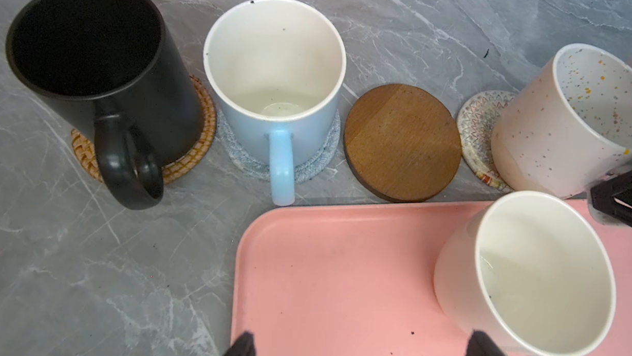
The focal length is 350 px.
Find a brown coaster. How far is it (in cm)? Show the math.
Pixel: (401, 128)
Edges: (402, 84), (402, 201)
Size in the image = 201 - 84 = 117 px
Physical size ≈ 10.9 cm
Depth = focal length × physical size / size in the image = 350 × 10.9 / 117 = 32.6 cm
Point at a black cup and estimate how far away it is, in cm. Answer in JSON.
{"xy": [93, 55], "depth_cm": 24.4}
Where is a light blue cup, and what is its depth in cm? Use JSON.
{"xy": [274, 47], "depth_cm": 25.0}
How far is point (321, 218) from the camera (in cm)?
27.9
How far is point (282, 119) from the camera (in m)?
0.193
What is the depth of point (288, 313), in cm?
25.0
